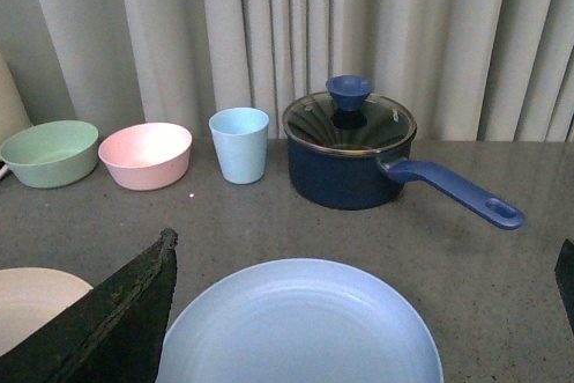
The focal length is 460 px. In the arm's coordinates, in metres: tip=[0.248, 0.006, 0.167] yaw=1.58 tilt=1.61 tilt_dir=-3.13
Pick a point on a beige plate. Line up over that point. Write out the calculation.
Beige plate: at (7, 310)
Going straight down, the gripper lands: below the picture
Offset right in the picture ≈ -0.304 m
Offset up in the picture ≈ 0.218 m
Picture right, in the arm's axes = (cos(yaw), sin(yaw)) = (cos(1.58), sin(1.58)) = (-0.009, 1.000)
Picture up, in the arm's axes = (-sin(yaw), cos(yaw)) = (-1.000, -0.009)
Move = offset right · picture right + offset up · picture up = -0.304 · (-0.009, 1.000) + 0.218 · (-1.000, -0.009) = (-0.215, -0.306) m
Target = tip + move = (0.248, 0.006) + (-0.215, -0.306) = (0.033, -0.300) m
Distance to move = √((-0.215)² + (-0.306)²) = 0.374 m
Lined up before moving (within 0.02 m)? 0.374 ≥ 0.02, so no
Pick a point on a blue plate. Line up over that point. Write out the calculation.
Blue plate: at (296, 345)
Going straight down, the gripper lands: below the picture
Offset right in the picture ≈ -0.040 m
Offset up in the picture ≈ 0.193 m
Picture right, in the arm's axes = (cos(yaw), sin(yaw)) = (cos(1.58), sin(1.58)) = (-0.009, 1.000)
Picture up, in the arm's axes = (-sin(yaw), cos(yaw)) = (-1.000, -0.009)
Move = offset right · picture right + offset up · picture up = -0.040 · (-0.009, 1.000) + 0.193 · (-1.000, -0.009) = (-0.193, -0.042) m
Target = tip + move = (0.248, 0.006) + (-0.193, -0.042) = (0.055, -0.036) m
Distance to move = √((-0.193)² + (-0.042)²) = 0.198 m
Lined up before moving (within 0.02 m)? 0.198 ≥ 0.02, so no
